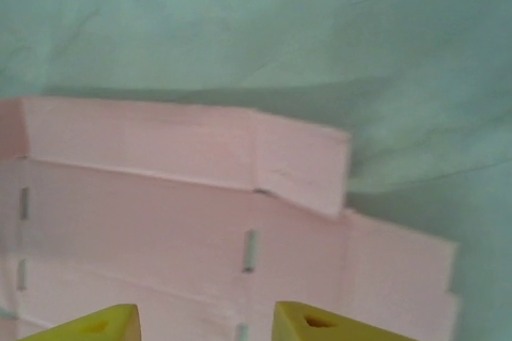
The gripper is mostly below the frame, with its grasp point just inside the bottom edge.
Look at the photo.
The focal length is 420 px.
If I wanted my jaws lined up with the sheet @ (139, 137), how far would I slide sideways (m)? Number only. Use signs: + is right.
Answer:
-0.033
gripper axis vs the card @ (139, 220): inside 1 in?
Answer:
no
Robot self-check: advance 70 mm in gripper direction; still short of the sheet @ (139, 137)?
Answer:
yes
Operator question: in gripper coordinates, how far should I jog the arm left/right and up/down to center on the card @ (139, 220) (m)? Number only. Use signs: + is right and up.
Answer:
-0.033, -0.050
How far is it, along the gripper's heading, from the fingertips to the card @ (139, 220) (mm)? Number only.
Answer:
118
